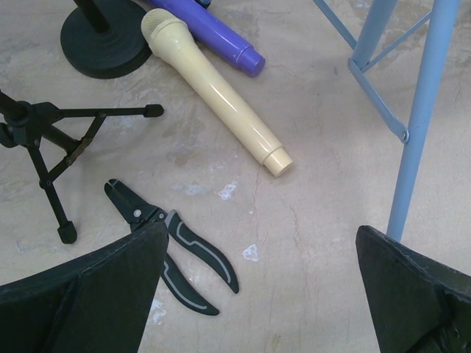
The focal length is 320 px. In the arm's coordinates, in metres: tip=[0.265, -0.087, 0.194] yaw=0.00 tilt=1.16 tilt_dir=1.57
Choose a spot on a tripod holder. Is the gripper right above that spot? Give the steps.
Tripod holder: pixel (26, 128)
Going straight down, the gripper lands at: (269, 259)
Offset right in the picture: about -0.199 m
Offset up in the picture: about 0.097 m
Picture right, in the arm's axes = (cos(yaw), sin(yaw)) = (cos(0.00), sin(0.00)) = (1.000, 0.000)
Picture up, in the arm's axes = (-sin(yaw), cos(yaw)) = (0.000, 1.000)
Move = offset right * picture right + offset up * picture up = -0.199 * (1.000, 0.000) + 0.097 * (0.000, 1.000) = (-0.199, 0.097) m
Target = tip + move = (0.265, -0.087) + (-0.199, 0.097) = (0.066, 0.010) m
Distance to move = sqrt((-0.199)^2 + 0.097^2) = 0.221 m
Lined up (within 0.02 m)? 0.221 >= 0.02, so no
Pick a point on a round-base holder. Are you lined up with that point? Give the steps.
Round-base holder: pixel (109, 53)
Going straight down, the gripper lands at: (269, 259)
Offset right in the picture: about -0.188 m
Offset up in the picture: about 0.230 m
Picture right, in the arm's axes = (cos(yaw), sin(yaw)) = (cos(0.00), sin(0.00)) = (1.000, 0.000)
Picture up, in the arm's axes = (-sin(yaw), cos(yaw)) = (0.000, 1.000)
Move = offset right * picture right + offset up * picture up = -0.188 * (1.000, 0.000) + 0.230 * (0.000, 1.000) = (-0.188, 0.230) m
Target = tip + move = (0.265, -0.087) + (-0.188, 0.230) = (0.077, 0.143) m
Distance to move = sqrt((-0.188)^2 + 0.230^2) = 0.297 m
Lined up (within 0.02 m)? 0.297 >= 0.02, so no
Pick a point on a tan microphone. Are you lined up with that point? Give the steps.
Tan microphone: pixel (168, 36)
Going straight down, the gripper lands at: (269, 259)
Offset right in the picture: about -0.111 m
Offset up in the picture: about 0.230 m
Picture right, in the arm's axes = (cos(yaw), sin(yaw)) = (cos(0.00), sin(0.00)) = (1.000, 0.000)
Picture up, in the arm's axes = (-sin(yaw), cos(yaw)) = (0.000, 1.000)
Move = offset right * picture right + offset up * picture up = -0.111 * (1.000, 0.000) + 0.230 * (0.000, 1.000) = (-0.111, 0.230) m
Target = tip + move = (0.265, -0.087) + (-0.111, 0.230) = (0.154, 0.143) m
Distance to move = sqrt((-0.111)^2 + 0.230^2) = 0.255 m
Lined up (within 0.02 m)? 0.255 >= 0.02, so no
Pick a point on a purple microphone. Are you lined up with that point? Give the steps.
Purple microphone: pixel (213, 33)
Going straight down, the gripper lands at: (269, 259)
Offset right in the picture: about -0.065 m
Offset up in the picture: about 0.247 m
Picture right, in the arm's axes = (cos(yaw), sin(yaw)) = (cos(0.00), sin(0.00)) = (1.000, 0.000)
Picture up, in the arm's axes = (-sin(yaw), cos(yaw)) = (0.000, 1.000)
Move = offset right * picture right + offset up * picture up = -0.065 * (1.000, 0.000) + 0.247 * (0.000, 1.000) = (-0.065, 0.247) m
Target = tip + move = (0.265, -0.087) + (-0.065, 0.247) = (0.200, 0.160) m
Distance to move = sqrt((-0.065)^2 + 0.247^2) = 0.255 m
Lined up (within 0.02 m)? 0.255 >= 0.02, so no
